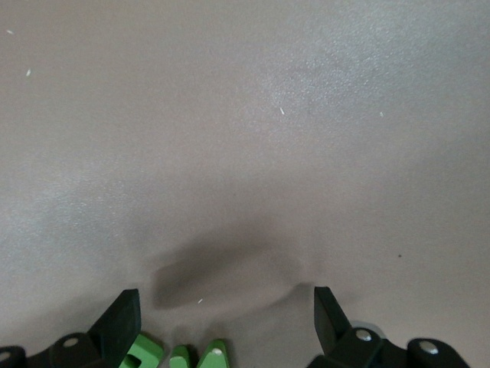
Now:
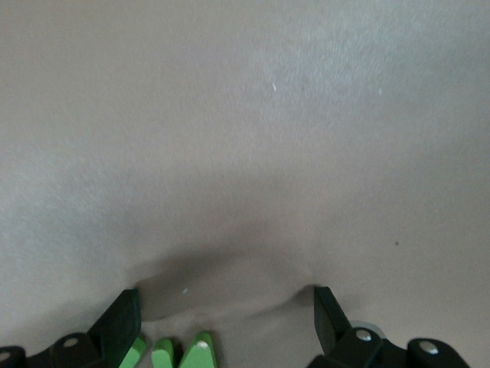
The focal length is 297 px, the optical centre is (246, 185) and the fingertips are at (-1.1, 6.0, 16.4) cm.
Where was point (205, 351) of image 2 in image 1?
[219, 357]
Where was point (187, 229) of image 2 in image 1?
[192, 230]
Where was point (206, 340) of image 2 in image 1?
[220, 347]
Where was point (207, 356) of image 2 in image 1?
[221, 362]
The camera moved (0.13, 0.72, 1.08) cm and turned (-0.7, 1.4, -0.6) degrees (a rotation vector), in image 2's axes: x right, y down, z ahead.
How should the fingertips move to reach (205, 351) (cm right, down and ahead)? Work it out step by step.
Match in image 1: (219, 357)
Lens distortion: small
Corrected for the turn = (219, 357) rotated by (0.7, -1.4, 0.6) degrees = (210, 352)
Disparity in x = 210 - 205 = 5 px, too small to triangulate
Depth: about 14.5 cm
Right of the camera = (x - centre x) * depth / focal length = (205 - 246) * 14.5 / 297 = -2.0 cm
Down from the camera = (y - centre y) * depth / focal length = (351 - 185) * 14.5 / 297 = 8.1 cm
Offset = (right, down, depth) - fingertips = (-2.0, 8.1, 14.5) - (-1.1, 6.0, 16.4) = (-0.9, 2.1, -1.9) cm
Would closing now pinch that exact spot? no
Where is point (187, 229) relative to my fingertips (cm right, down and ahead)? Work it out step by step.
Match in image 1: (192, 230)
Lens distortion: small
Corrected for the turn = (192, 230) rotated by (0.7, -1.4, 0.6) degrees = (184, 226)
Disparity in x = 184 - 187 = -3 px, too small to triangulate
Depth: about 14.4 cm
Right of the camera = (x - centre x) * depth / focal length = (187 - 246) * 14.4 / 297 = -2.9 cm
Down from the camera = (y - centre y) * depth / focal length = (229 - 185) * 14.4 / 297 = 2.1 cm
Offset = (right, down, depth) - fingertips = (-2.9, 2.1, 14.4) - (-1.1, 6.0, 16.4) = (-1.8, -3.9, -2.0) cm
Would closing now pinch that exact spot? no
